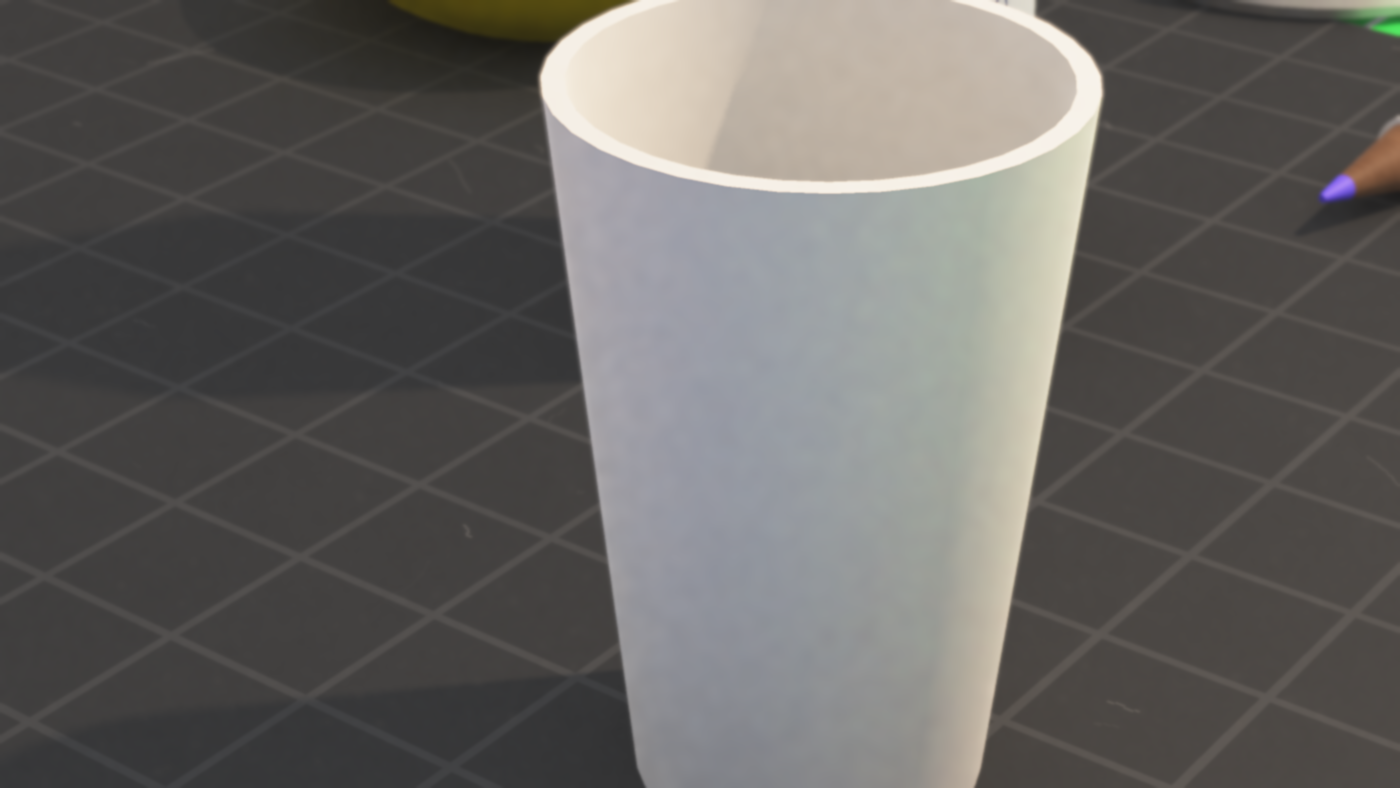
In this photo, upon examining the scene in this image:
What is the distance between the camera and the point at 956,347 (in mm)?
355

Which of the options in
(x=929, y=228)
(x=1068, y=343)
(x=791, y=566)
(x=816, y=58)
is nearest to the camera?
(x=929, y=228)

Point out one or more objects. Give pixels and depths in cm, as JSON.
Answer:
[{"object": "cup", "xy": [816, 364], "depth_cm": 35.1}]

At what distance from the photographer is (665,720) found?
39.5 centimetres

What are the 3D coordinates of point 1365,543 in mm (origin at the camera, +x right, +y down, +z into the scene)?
(107, 24, 468)

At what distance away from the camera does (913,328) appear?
350 millimetres

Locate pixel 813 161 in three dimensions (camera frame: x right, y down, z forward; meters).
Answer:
(0.016, -0.032, 0.407)

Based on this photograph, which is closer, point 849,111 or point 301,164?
point 849,111

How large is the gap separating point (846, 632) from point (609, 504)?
0.036 metres

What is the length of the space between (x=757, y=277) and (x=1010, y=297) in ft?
0.108

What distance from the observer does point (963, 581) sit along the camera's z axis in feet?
1.242

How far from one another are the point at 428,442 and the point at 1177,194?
0.571ft

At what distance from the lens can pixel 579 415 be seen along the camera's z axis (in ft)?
1.659

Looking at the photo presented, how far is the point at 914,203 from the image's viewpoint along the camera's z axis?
340 millimetres

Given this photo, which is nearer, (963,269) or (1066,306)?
(963,269)

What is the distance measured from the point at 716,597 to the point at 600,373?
33 millimetres

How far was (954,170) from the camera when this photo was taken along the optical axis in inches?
13.51

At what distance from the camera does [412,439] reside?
498mm
